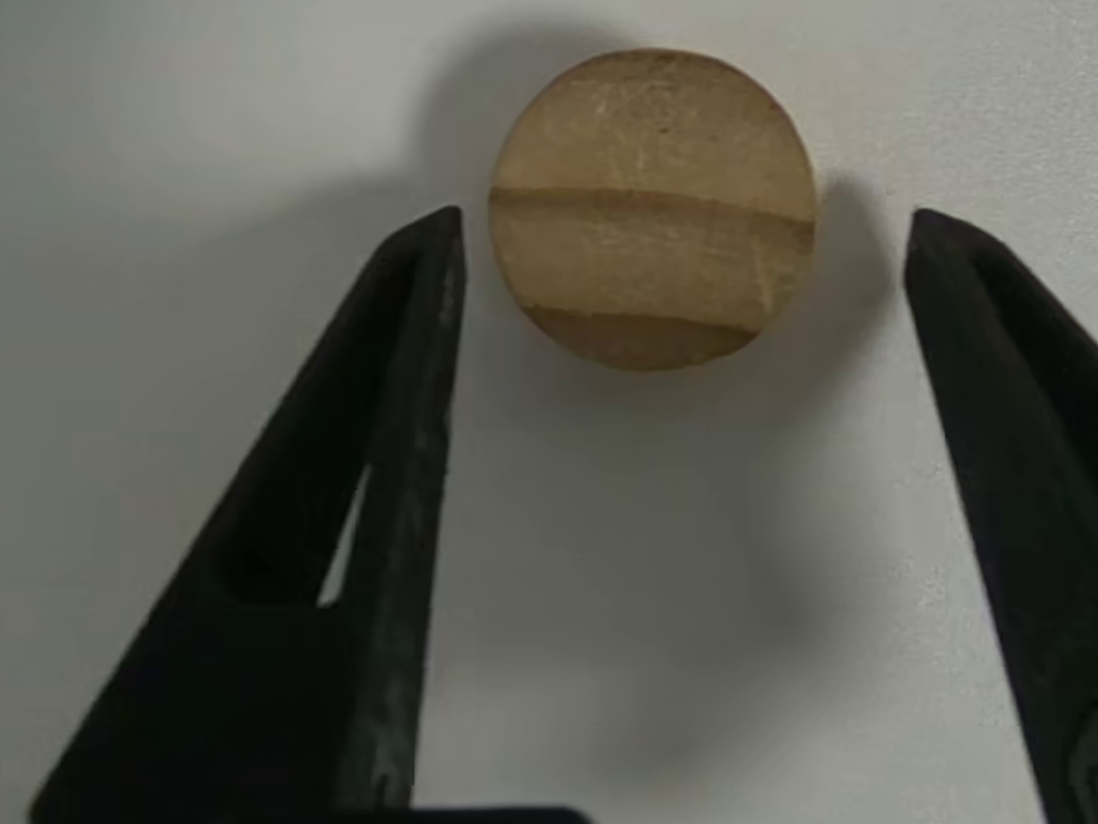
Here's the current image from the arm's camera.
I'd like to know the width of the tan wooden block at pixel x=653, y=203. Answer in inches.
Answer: around 1.3in
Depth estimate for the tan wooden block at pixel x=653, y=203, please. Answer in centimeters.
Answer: around 12.0cm
